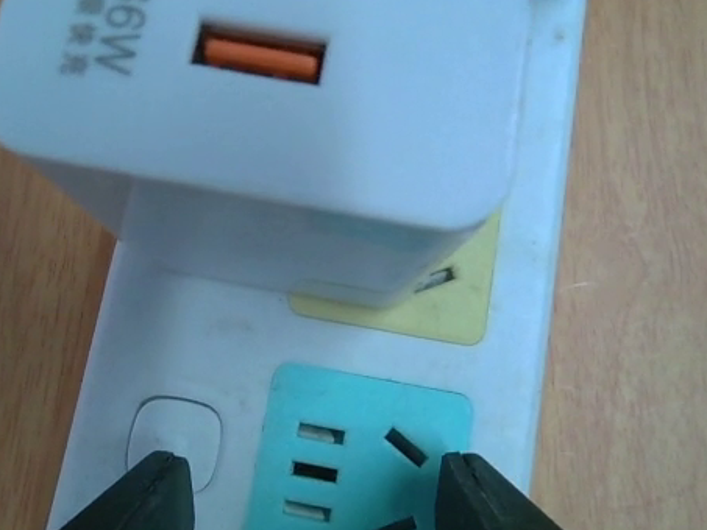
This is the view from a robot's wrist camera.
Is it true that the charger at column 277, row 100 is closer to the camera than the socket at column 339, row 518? Yes
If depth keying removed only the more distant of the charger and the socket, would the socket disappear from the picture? Yes
